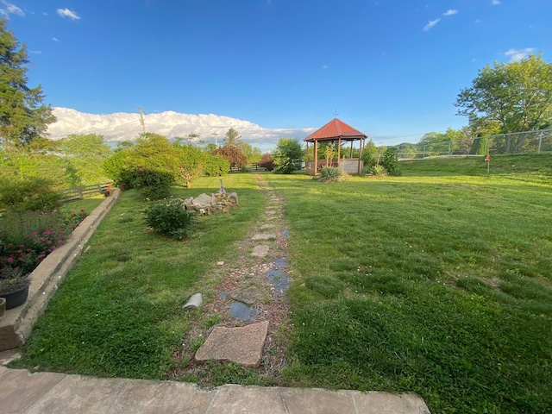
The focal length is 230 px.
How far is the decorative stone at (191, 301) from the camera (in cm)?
241.6
